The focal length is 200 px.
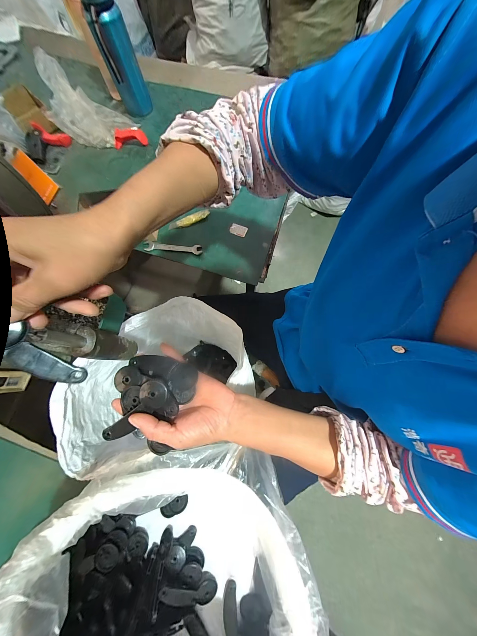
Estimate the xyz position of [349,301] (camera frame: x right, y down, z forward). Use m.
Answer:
(0.125, -0.018, 0.229)

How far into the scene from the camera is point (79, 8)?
395mm

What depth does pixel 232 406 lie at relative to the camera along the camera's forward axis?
9.97 inches

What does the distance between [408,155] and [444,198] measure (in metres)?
0.05

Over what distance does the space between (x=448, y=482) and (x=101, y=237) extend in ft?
1.18

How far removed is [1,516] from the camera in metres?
0.33

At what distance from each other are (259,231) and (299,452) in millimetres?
468

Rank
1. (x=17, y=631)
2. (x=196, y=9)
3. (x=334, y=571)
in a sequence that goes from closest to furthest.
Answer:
(x=17, y=631), (x=334, y=571), (x=196, y=9)

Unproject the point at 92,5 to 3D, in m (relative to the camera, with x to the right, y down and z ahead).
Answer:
(-0.270, -0.578, 0.375)

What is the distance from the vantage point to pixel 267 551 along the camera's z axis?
31.6cm

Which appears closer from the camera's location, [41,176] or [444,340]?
[444,340]

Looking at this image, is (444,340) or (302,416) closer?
(444,340)

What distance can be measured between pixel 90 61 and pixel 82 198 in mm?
545

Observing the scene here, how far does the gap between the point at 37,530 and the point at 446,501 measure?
17.31 inches

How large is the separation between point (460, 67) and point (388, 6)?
3.319 ft

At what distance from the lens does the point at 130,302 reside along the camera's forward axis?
1.16 metres

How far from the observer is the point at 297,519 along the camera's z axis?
2.971 feet

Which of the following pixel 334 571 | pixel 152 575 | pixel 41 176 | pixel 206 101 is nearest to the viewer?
pixel 152 575

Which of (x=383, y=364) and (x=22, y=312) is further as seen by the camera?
(x=383, y=364)

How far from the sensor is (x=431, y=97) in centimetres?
13.1

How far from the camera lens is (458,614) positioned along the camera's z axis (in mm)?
705

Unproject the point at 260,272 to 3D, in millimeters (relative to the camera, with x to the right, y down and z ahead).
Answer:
(54, -110, 486)

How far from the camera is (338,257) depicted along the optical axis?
9.34 inches
